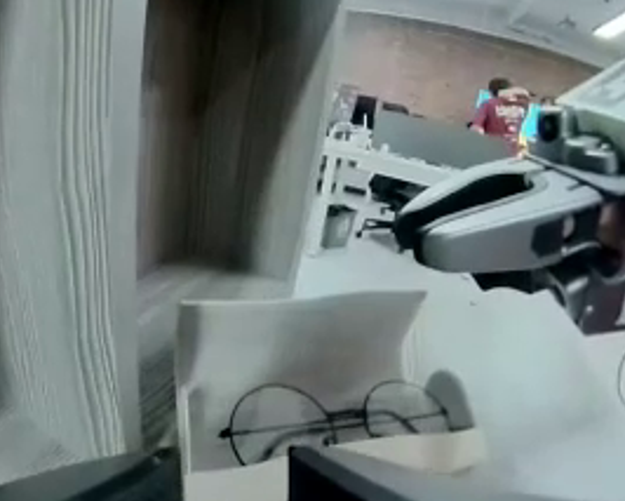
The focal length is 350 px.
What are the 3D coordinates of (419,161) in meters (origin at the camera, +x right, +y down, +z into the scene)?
(0.646, -0.530, 2.132)

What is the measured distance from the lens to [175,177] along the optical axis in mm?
327

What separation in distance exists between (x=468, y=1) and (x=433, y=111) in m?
1.485

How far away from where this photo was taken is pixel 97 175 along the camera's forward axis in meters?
0.078

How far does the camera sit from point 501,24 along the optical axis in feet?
13.522

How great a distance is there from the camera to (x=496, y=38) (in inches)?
165.95

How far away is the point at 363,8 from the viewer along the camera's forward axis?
4441 mm

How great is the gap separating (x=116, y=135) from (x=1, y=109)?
0.156 ft

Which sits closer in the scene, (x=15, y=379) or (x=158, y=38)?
(x=15, y=379)

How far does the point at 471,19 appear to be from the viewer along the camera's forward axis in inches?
165.04

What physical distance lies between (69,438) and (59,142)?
5.13 inches

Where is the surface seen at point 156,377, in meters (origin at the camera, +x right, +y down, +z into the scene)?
(-0.094, 0.079, 0.195)

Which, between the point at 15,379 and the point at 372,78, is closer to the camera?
the point at 15,379

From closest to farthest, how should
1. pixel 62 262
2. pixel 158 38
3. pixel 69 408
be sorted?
1. pixel 62 262
2. pixel 69 408
3. pixel 158 38

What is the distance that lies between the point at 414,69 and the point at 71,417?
525.9 cm

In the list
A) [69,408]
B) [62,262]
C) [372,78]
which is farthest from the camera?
[372,78]

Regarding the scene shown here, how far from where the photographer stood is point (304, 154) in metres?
0.320

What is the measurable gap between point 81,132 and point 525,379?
362 millimetres

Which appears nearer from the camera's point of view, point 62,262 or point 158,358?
point 62,262

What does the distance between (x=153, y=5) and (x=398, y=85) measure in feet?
16.351

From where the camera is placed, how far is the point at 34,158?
81mm

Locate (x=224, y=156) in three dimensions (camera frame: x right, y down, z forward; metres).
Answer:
(-0.085, -0.095, 0.338)

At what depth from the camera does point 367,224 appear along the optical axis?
3353 mm
